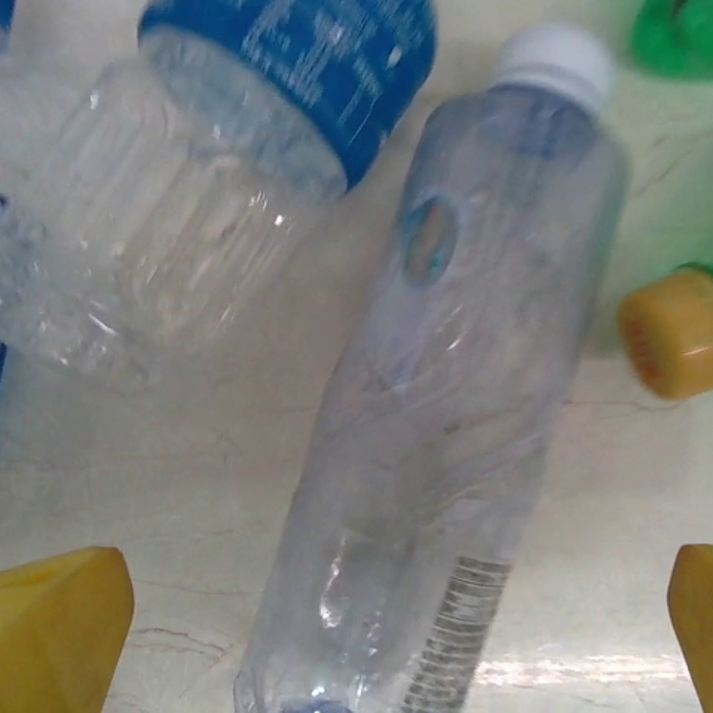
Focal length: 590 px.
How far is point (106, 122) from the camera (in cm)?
12.7
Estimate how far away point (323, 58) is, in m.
0.123
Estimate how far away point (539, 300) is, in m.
0.131
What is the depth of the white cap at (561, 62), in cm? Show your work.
Real size ≈ 2.8 cm
Opposite edges: (504, 47), (613, 77)
Size in the image = √((613 - 504)² + (77 - 47)²) = 113 px
Depth = focal length · real size / size in the image = 590 · 2.8 / 113 = 14.6 cm
